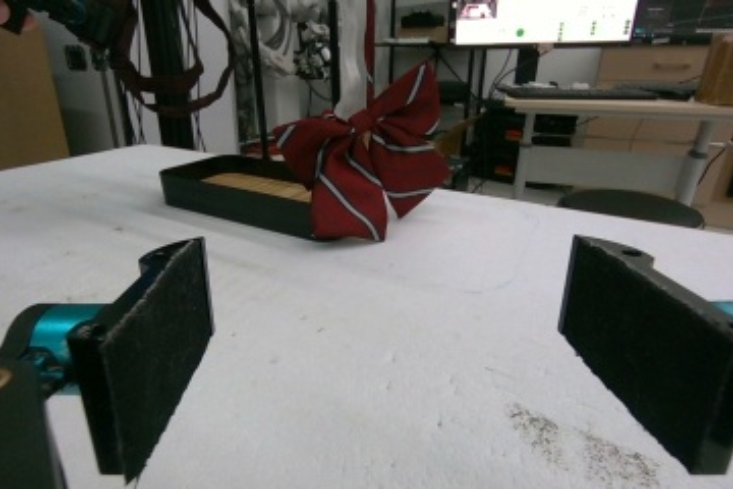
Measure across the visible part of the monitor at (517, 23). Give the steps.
True size ≈ 57.6 cm
Opposite edges: (453, 23), (632, 23)
Apparent size = 632 − 453 = 179 px
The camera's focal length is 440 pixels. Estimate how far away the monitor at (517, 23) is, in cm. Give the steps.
Depth = focal length × true size / apparent size = 440 × 57.6 / 179 = 141.6 cm
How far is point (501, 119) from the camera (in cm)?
262.1
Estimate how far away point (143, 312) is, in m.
0.069
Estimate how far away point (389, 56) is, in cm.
319.2
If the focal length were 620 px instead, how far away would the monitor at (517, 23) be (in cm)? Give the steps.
Depth = focal length × true size / apparent size = 620 × 57.6 / 179 = 199.5 cm
